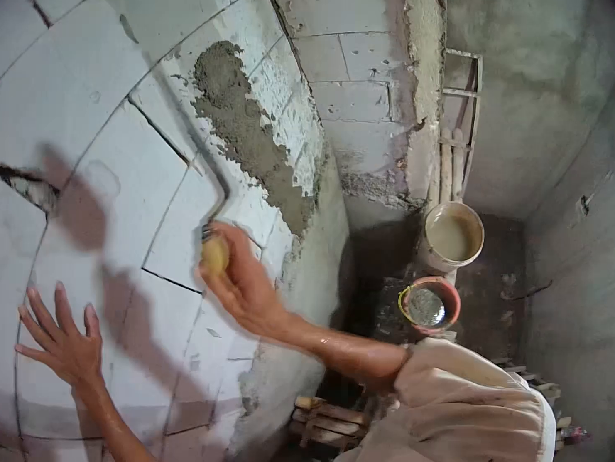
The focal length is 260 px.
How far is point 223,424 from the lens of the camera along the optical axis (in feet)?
2.238

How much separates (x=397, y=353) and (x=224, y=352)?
21.27 inches

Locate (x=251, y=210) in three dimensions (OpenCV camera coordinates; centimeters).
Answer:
(-15.7, -5.7, 70.5)

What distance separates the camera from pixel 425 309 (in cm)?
120.4

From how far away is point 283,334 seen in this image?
10.73 inches

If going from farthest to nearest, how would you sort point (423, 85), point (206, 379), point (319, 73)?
point (319, 73), point (423, 85), point (206, 379)

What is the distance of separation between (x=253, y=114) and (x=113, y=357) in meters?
0.657

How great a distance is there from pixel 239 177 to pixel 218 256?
0.419 meters

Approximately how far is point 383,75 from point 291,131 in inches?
15.47

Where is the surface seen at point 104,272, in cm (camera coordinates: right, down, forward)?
(-32.3, 6.3, 30.8)

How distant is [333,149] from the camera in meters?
1.234

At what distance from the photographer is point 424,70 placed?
2.140 ft

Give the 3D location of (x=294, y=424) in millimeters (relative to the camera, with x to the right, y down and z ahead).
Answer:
(-78, 1283, 1343)

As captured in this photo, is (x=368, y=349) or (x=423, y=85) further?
(x=423, y=85)

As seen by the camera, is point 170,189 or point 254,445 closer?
point 170,189

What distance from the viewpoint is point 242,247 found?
255 mm

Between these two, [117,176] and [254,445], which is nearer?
[117,176]

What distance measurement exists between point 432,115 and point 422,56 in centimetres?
26.4

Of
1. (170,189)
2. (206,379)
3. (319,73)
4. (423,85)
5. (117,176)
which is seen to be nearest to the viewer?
(117,176)

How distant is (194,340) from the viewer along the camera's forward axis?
0.543m

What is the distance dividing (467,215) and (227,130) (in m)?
1.144

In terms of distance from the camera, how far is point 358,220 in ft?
5.891

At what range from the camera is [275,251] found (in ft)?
2.893
